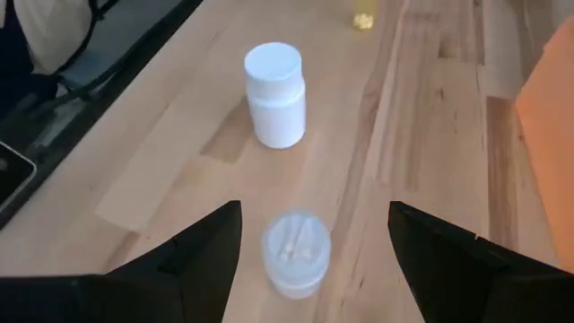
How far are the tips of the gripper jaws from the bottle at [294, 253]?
2.8 centimetres
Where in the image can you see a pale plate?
not visible
